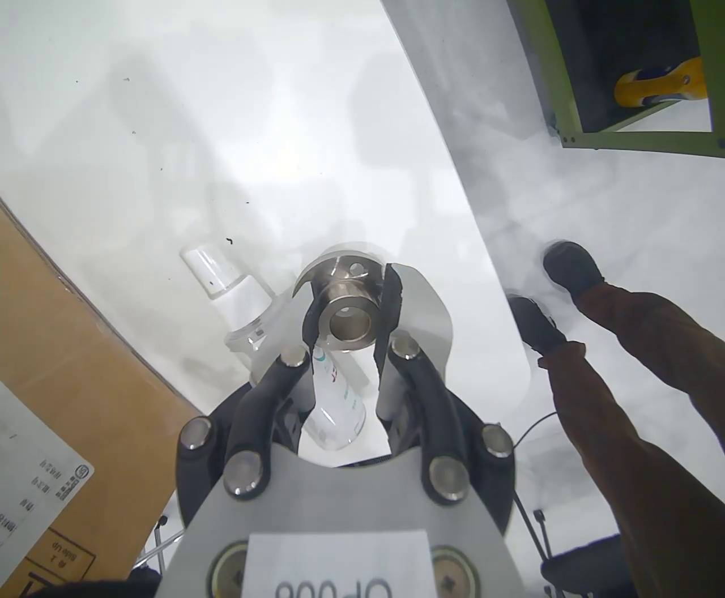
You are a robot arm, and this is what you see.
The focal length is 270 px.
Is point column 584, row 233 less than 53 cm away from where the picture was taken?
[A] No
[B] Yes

[A]

